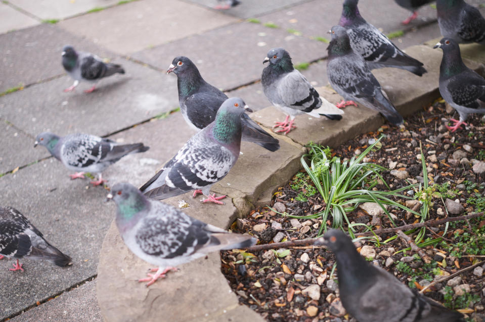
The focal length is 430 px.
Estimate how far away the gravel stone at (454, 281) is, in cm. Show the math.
Endpoints: (447, 285), (461, 278)
True span ≈ 9.8 cm
Span in the image = √((461 - 447)² + (285 - 278)²) = 16 px
Distance = focal length · true span / span in the image = 430 · 9.8 / 16 = 263.4 cm
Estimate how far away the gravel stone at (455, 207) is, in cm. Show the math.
Endpoints: (446, 206), (463, 206)
True span ≈ 12.9 cm
Span in the image = 463 - 446 = 17 px
Distance = focal length · true span / span in the image = 430 · 12.9 / 17 = 326.3 cm
